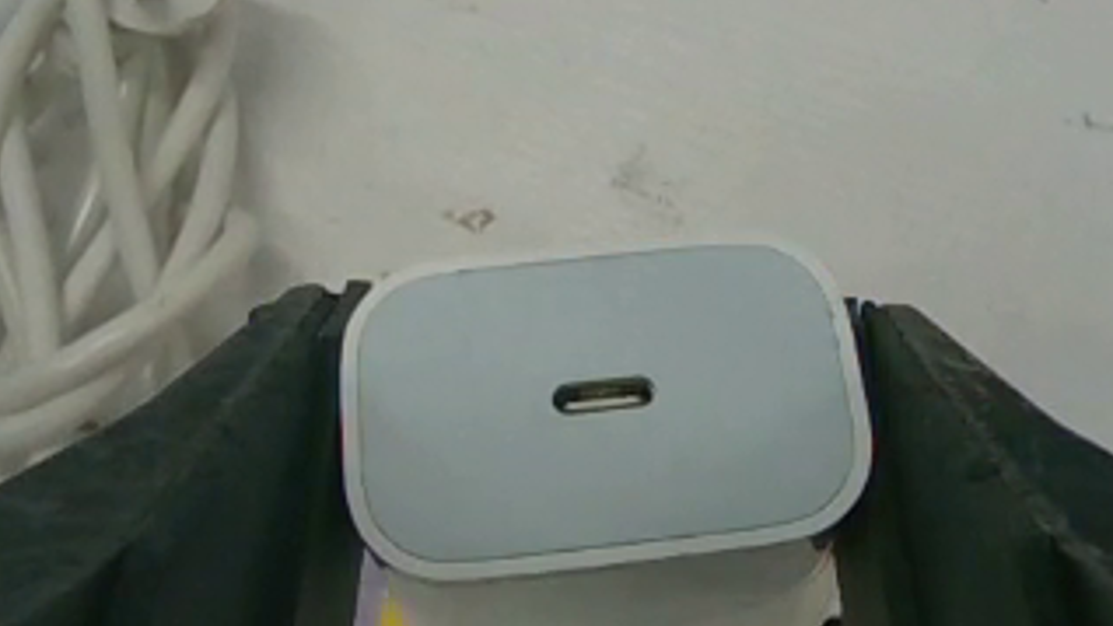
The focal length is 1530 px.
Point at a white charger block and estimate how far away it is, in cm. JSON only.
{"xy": [603, 403], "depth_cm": 12.4}
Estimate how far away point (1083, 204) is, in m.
0.336
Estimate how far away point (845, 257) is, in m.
0.331
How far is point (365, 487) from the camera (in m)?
0.119
